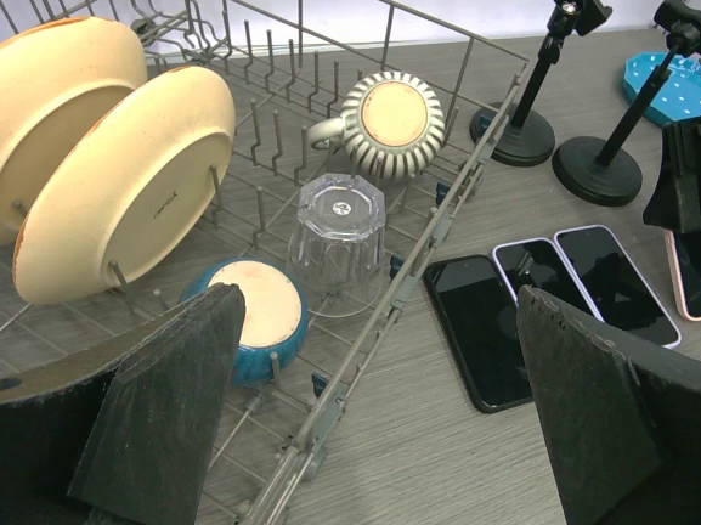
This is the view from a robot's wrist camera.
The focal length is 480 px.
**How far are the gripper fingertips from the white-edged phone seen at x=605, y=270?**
About 41.3 centimetres from the white-edged phone seen at x=605, y=270.

